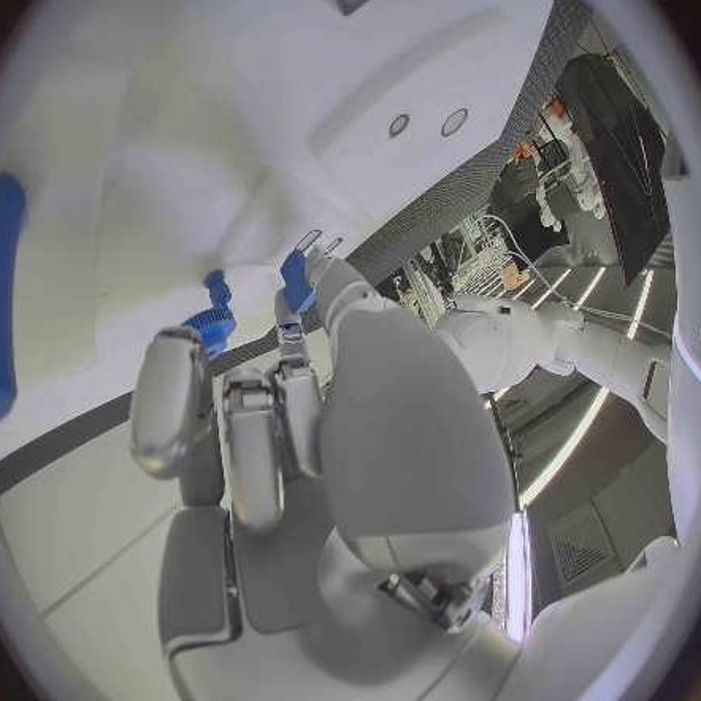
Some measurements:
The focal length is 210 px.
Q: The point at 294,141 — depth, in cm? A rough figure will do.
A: 7
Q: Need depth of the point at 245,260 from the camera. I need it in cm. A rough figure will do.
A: 13
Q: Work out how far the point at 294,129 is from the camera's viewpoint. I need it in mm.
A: 68
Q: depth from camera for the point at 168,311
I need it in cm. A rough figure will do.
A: 11
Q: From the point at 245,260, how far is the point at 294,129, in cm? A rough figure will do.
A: 8
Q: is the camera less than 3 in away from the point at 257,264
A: nope
